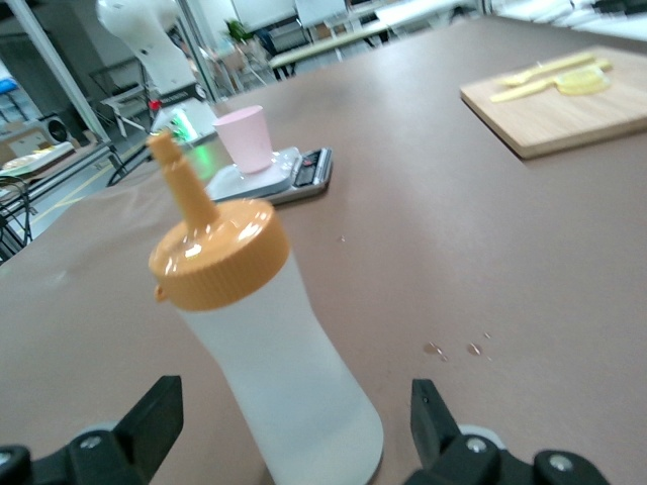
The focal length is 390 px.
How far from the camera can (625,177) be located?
0.368 metres

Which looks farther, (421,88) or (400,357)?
(421,88)

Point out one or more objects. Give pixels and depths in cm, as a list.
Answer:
- bottle [266,344]: 15.4 cm

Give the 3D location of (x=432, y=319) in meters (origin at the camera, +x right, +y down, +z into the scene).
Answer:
(0.080, 0.057, 0.295)

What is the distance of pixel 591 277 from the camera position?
28.1 cm

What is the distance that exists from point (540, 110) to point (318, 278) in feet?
1.270

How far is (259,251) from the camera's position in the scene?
0.140 m

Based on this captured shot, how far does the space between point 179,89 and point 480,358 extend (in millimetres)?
1140

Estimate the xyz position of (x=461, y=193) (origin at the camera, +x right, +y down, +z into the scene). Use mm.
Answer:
(152, -57, 437)

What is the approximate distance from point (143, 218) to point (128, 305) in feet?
0.947

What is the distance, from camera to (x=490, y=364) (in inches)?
9.75

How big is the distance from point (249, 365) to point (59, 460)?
0.226ft

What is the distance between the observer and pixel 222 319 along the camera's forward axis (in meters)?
0.144

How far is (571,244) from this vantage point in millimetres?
317

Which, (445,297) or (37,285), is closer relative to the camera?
(445,297)

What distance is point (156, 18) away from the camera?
103.5 cm

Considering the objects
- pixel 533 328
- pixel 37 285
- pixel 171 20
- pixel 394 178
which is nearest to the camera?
pixel 533 328

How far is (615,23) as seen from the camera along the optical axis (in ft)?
2.724
